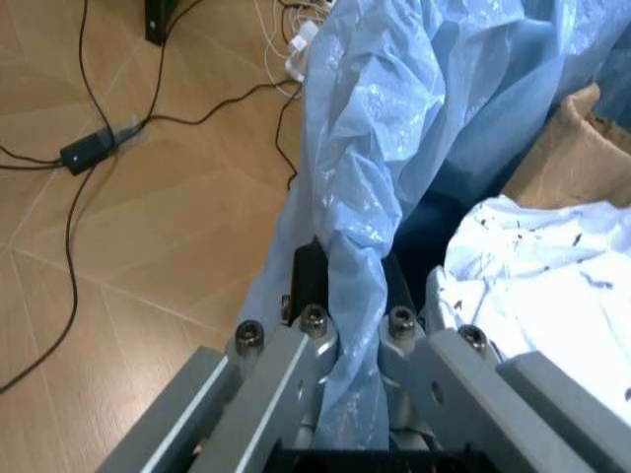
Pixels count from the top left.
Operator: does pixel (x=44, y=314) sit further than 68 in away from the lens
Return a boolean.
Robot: false
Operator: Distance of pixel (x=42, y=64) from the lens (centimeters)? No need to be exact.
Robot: 90
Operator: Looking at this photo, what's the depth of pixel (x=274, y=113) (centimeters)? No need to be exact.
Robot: 117
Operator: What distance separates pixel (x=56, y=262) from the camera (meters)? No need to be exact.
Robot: 0.75
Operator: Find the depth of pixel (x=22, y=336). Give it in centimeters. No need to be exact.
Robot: 68
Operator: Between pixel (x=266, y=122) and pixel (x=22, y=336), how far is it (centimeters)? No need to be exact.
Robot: 80
